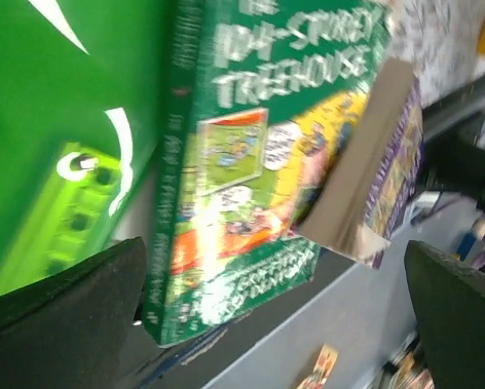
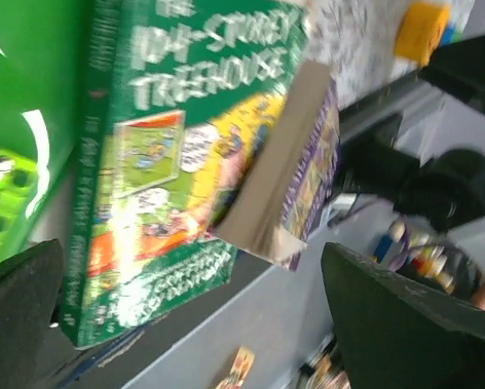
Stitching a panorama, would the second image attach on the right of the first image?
yes
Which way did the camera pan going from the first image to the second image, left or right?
right
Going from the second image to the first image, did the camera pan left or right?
left
